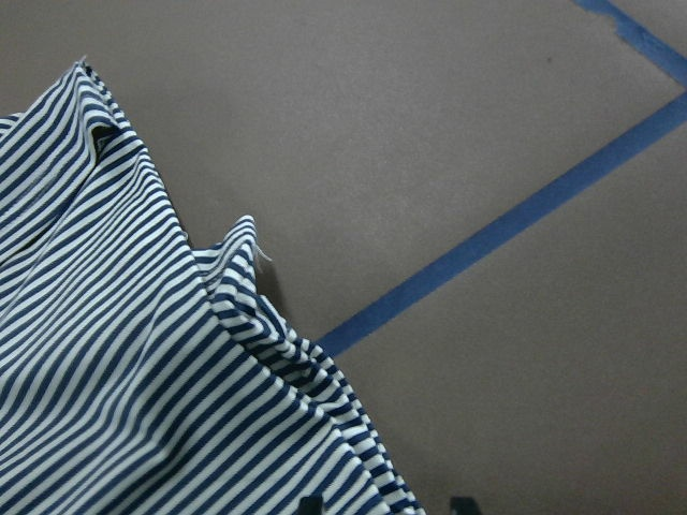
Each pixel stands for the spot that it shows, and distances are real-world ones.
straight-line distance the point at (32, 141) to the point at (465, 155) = 20.5 cm.
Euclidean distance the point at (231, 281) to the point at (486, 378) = 9.9 cm.
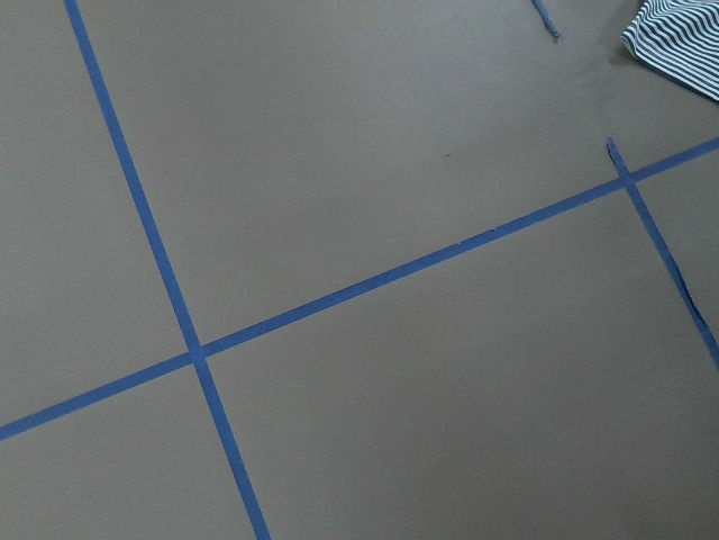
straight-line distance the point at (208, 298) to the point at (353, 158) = 17.2 cm.
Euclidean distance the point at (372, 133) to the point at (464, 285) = 15.6 cm.
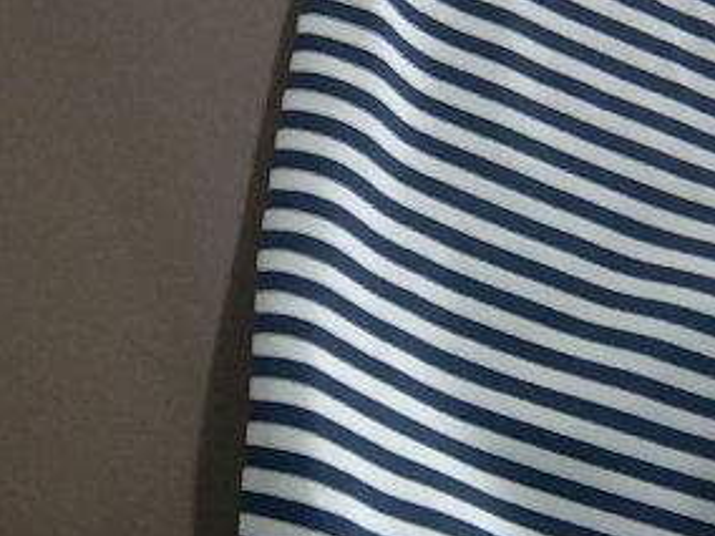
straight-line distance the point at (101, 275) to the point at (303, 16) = 5.2 cm.
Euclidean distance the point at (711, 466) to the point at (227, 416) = 8.1 cm.
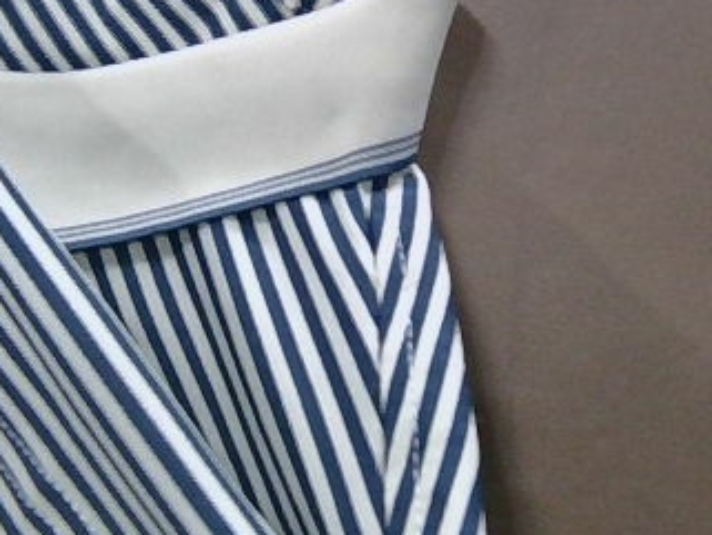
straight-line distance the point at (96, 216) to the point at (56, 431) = 5.3 cm.
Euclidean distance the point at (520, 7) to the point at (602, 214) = 4.9 cm.
